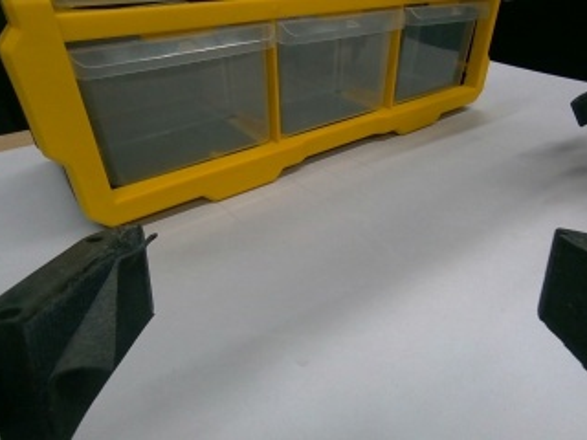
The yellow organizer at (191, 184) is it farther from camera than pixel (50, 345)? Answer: Yes.
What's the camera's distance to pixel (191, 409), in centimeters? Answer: Roughly 15.3 cm.
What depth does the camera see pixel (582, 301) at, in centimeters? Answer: Roughly 7.5 cm.
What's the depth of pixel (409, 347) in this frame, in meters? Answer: Roughly 0.174 m.
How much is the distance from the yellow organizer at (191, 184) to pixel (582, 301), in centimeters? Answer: Roughly 22.3 cm.
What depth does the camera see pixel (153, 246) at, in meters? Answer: Roughly 0.238 m.
